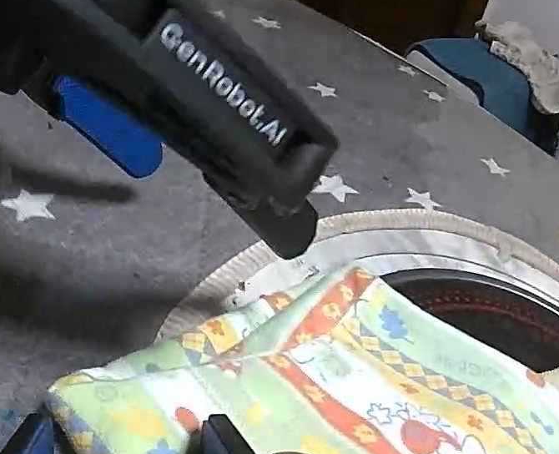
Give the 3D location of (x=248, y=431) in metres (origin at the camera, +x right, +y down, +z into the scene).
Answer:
(-0.008, 0.058, 0.170)

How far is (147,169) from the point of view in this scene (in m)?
0.24

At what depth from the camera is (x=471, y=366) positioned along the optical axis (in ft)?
0.73

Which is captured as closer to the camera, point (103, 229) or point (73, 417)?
point (73, 417)

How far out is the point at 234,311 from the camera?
22.3 cm

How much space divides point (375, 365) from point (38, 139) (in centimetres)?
18.7

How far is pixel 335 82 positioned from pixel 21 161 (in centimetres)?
27.2

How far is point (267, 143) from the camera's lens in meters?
0.14

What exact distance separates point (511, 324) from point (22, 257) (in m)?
0.23

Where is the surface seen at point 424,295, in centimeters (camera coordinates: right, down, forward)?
(6.9, 3.1, 28.5)

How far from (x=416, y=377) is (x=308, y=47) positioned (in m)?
0.37

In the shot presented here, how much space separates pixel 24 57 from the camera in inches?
4.80

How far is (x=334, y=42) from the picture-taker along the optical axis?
56.0 centimetres

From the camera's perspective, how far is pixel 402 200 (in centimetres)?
34.4

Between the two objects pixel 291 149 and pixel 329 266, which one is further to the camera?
pixel 329 266

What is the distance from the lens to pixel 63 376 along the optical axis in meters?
0.16

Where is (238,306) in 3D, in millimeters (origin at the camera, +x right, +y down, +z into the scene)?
(-15, 30, 234)

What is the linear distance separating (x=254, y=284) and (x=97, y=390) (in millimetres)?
98

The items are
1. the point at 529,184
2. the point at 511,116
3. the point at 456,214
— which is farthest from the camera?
the point at 511,116

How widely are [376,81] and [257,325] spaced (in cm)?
33.5

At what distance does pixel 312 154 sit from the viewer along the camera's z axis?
5.55 inches

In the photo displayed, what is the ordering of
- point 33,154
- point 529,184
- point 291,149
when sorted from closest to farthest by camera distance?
point 291,149 → point 33,154 → point 529,184

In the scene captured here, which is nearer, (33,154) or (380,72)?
(33,154)
